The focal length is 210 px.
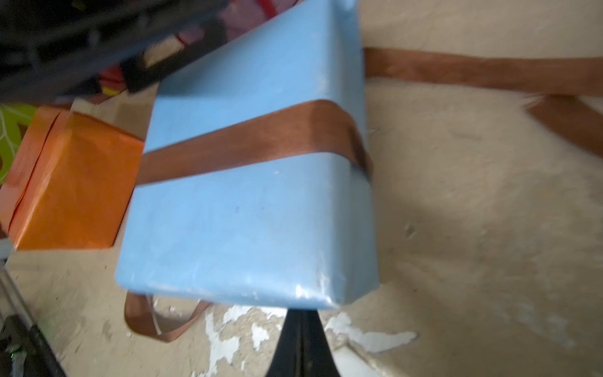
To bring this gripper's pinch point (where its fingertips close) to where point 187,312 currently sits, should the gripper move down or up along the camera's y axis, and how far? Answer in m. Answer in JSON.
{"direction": "down", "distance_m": 0.056}

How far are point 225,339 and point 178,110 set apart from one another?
163 mm

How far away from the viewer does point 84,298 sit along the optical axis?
0.885 feet

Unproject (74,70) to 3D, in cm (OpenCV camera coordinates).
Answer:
(-6.9, -3.4, 6.5)

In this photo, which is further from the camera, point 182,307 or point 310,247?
point 182,307

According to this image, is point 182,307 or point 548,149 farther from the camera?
point 182,307

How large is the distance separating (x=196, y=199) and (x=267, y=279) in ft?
0.177

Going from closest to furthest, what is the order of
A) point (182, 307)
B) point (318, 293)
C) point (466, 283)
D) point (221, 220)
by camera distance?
point (318, 293)
point (221, 220)
point (466, 283)
point (182, 307)

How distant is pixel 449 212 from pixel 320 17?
0.121 m

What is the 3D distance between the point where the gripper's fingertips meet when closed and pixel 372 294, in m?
0.059

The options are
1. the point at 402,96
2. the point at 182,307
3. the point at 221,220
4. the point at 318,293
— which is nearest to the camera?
the point at 318,293

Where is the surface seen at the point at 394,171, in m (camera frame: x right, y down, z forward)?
(0.064, -0.010, 0.143)

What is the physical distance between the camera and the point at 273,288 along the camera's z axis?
7.5 cm

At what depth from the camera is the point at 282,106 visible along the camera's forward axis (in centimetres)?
9.4

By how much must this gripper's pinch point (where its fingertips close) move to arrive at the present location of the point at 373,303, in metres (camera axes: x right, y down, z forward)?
(0.045, 0.016, 0.036)

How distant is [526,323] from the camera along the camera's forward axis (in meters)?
0.102

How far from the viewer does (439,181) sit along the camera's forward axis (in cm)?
13.1

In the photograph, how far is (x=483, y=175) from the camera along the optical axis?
0.122 metres

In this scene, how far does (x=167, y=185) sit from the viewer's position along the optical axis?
0.116 m

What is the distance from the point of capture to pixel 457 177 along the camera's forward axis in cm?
12.7

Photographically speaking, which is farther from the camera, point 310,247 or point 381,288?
point 381,288

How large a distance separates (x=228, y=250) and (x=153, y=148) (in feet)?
0.295

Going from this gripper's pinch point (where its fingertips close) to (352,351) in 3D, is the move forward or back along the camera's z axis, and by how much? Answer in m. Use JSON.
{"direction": "forward", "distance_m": 0.035}

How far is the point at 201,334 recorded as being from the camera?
0.181 metres

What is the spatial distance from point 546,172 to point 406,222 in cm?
7.2

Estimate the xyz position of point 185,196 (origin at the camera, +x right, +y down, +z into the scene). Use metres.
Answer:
(-0.058, 0.004, 0.108)

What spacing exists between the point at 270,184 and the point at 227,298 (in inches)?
1.82
